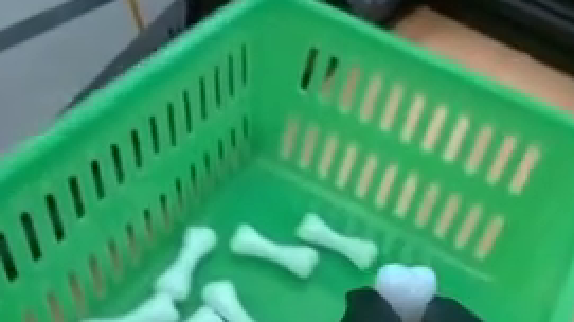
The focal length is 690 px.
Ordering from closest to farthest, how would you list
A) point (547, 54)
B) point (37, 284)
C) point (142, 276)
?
point (37, 284) → point (142, 276) → point (547, 54)

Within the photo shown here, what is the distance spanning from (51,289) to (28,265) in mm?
12

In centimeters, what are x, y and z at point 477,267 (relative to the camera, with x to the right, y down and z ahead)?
(5.8, 3.2, 20.3)

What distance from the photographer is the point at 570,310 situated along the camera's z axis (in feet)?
0.43

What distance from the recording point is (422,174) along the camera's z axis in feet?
0.66

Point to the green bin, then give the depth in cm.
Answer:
[30,289], 15.2 cm

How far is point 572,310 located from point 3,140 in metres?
1.39

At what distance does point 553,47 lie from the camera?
304 mm

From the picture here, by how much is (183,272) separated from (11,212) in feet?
0.19

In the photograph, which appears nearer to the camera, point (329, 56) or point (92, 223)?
point (92, 223)

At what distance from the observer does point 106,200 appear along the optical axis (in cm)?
16.6

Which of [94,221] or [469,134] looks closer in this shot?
[94,221]

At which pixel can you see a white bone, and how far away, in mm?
[405,280], 103 mm

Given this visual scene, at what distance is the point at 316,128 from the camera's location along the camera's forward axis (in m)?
0.21

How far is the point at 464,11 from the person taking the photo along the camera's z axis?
31.9 cm

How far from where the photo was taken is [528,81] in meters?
0.29

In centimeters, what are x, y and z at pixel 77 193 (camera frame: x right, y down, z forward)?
(-4.7, 0.8, 15.8)

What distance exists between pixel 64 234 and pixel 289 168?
3.29 inches

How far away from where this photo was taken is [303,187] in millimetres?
220
